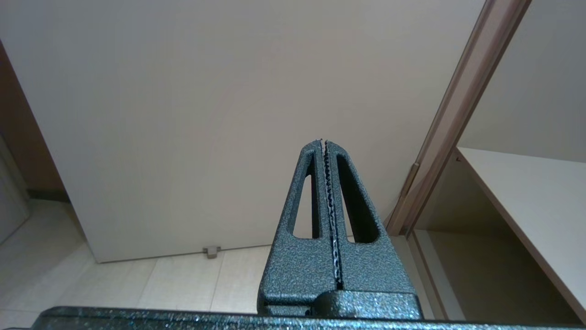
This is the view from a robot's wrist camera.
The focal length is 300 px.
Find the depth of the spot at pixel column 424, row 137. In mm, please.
814 mm
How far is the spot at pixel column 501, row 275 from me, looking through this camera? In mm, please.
896 mm
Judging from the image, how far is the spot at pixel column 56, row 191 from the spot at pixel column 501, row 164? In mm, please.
1399 mm
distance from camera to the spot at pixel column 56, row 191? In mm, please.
1028 mm
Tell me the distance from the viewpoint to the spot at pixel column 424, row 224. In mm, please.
1013 mm
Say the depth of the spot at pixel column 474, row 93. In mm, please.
717 mm
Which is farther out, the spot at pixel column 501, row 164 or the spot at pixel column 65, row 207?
The spot at pixel column 65, row 207
